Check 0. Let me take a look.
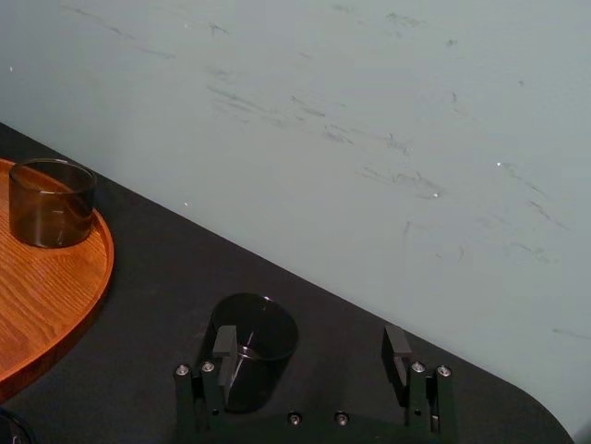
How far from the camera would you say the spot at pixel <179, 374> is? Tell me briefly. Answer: 5.9 inches or so.
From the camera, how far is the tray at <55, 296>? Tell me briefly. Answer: Close to 11.4 inches.
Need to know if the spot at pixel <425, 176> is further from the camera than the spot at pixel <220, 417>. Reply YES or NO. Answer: YES
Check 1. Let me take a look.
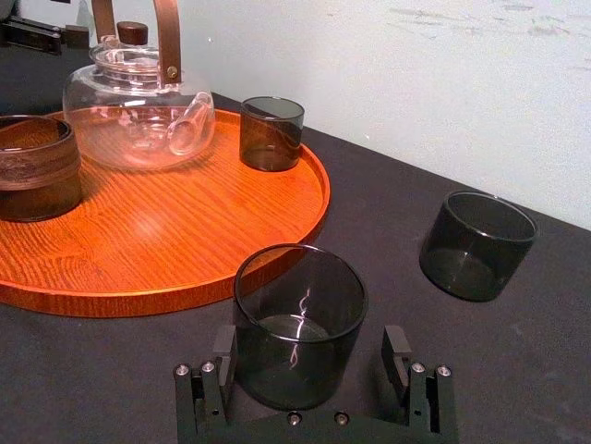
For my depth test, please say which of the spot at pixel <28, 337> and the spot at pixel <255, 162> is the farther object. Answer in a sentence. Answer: The farther one is the spot at pixel <255, 162>.
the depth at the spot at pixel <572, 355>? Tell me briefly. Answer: Depth: 9.5 inches.
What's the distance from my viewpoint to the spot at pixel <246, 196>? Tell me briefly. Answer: Estimated at 13.6 inches.
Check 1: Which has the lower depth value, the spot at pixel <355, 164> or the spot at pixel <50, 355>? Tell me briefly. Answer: Looks like the spot at pixel <50, 355>.
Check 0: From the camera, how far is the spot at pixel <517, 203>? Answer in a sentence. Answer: It's about 14.4 inches away.
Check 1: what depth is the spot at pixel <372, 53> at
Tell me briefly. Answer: 17.6 inches or so.
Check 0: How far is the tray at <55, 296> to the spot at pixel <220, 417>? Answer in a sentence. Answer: That's roughly 8.8 inches.
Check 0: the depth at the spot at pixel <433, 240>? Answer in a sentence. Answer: It's 15.8 inches away.
